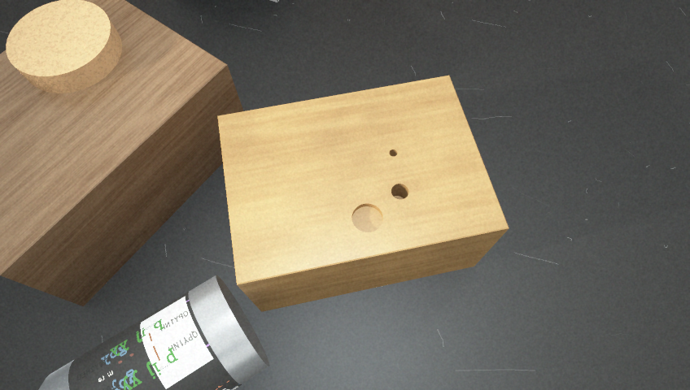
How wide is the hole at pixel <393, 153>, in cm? 0.4 centimeters
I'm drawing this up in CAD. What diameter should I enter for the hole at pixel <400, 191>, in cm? 0.8 centimeters
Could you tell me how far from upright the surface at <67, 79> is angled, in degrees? 0 deg
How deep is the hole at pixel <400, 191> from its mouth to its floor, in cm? 1.4 centimeters
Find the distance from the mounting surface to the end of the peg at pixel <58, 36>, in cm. 1.4 centimeters
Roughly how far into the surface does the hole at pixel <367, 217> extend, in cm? 0.3 centimeters
